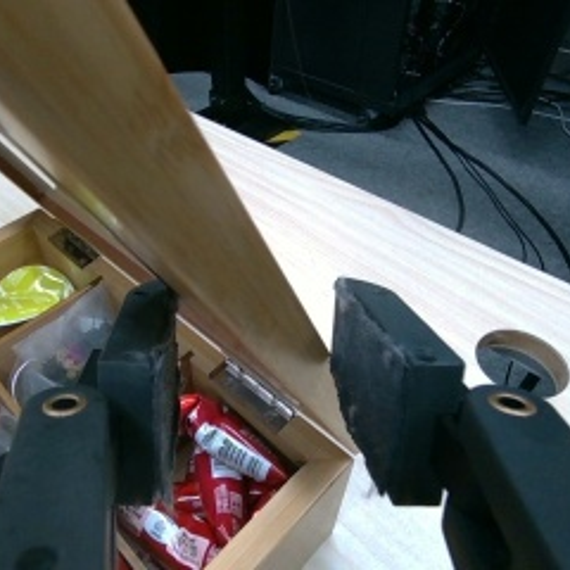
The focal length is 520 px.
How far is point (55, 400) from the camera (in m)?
0.069
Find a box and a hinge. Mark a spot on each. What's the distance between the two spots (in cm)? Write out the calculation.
Box: pixel (93, 138), depth ~ 5.2 cm
Hinge: pixel (248, 388), depth ~ 21.5 cm
Difference in the image plane ~ 6.4 cm
Depth difference = 21.5 - 5.2 = 16.3 cm
Straight-line distance = sqrt(difference in the image plane**2 + depth difference**2) = sqrt(6.4**2 + 16.3**2) = 17.5 cm
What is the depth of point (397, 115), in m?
1.700
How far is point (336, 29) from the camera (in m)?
1.573
